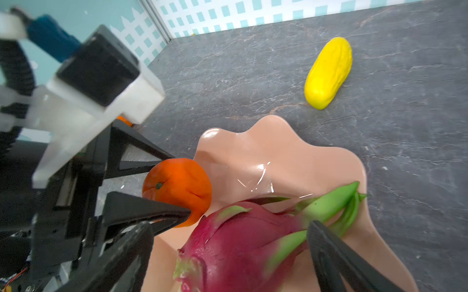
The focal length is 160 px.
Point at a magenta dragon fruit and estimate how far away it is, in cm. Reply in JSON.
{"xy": [240, 240], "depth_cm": 13.9}
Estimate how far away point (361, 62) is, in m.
0.299
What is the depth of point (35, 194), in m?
0.103
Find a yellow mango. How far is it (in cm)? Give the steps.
Position in the image: (327, 73)
Opposite edges: (310, 105), (347, 40)
Span in pixels = sqrt((347 - 310)^2 + (105 - 40)^2) = 75 px
Physical span ≈ 11.7 cm
Distance from the camera = focal length * physical span / span in pixels = 160 * 11.7 / 75 = 25.0 cm
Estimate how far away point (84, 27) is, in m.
0.560
